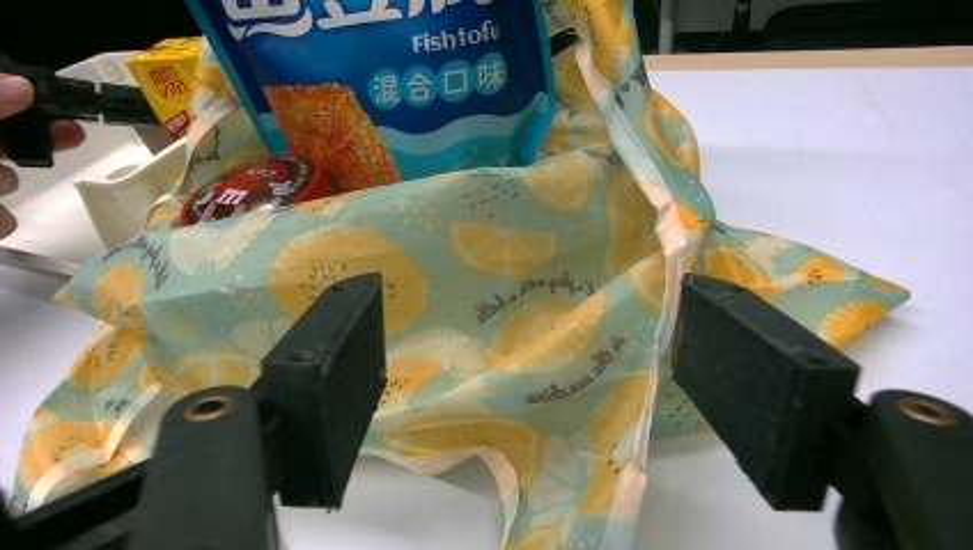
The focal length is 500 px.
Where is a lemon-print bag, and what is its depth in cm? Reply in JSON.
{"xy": [517, 333], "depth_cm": 16.7}
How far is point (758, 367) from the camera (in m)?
0.077
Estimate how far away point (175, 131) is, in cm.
32.0
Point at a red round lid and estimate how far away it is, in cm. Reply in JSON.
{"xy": [246, 191], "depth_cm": 21.2}
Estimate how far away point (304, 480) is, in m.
0.071
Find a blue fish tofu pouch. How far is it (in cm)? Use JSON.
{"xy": [391, 79], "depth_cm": 20.7}
